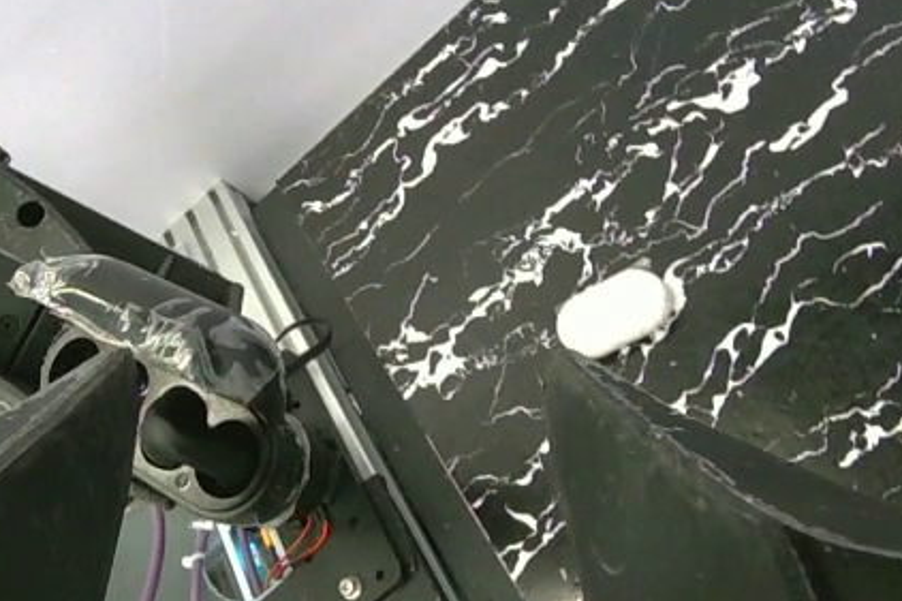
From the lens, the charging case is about 19 in away.
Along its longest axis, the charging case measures 3 in.
